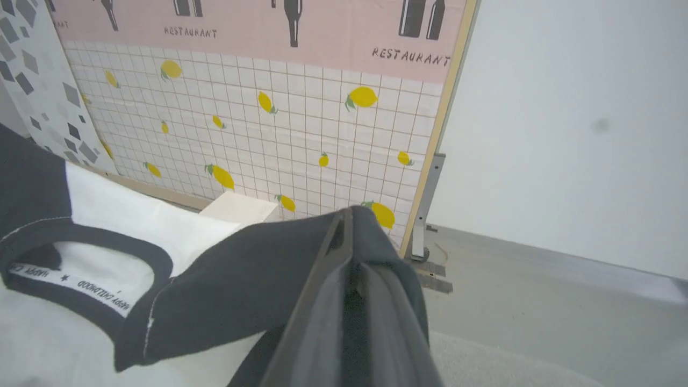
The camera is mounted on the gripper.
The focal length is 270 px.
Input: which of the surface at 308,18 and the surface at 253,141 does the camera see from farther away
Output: the surface at 253,141
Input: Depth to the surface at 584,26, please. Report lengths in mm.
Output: 608 mm
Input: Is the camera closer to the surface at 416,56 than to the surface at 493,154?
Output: yes
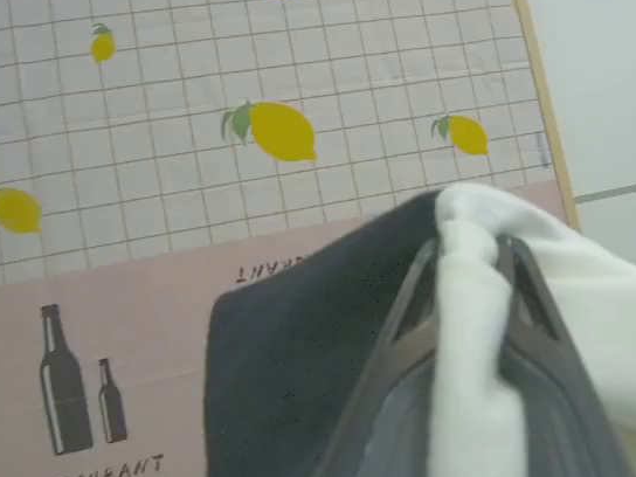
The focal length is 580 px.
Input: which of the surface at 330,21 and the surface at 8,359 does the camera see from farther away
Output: the surface at 330,21
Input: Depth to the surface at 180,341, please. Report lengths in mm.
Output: 759 mm
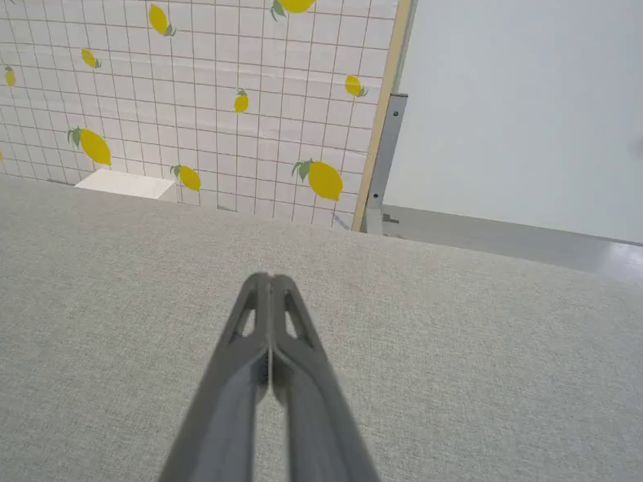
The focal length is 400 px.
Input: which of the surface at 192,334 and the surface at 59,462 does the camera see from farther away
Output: the surface at 192,334
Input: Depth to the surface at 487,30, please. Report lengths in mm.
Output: 929 mm
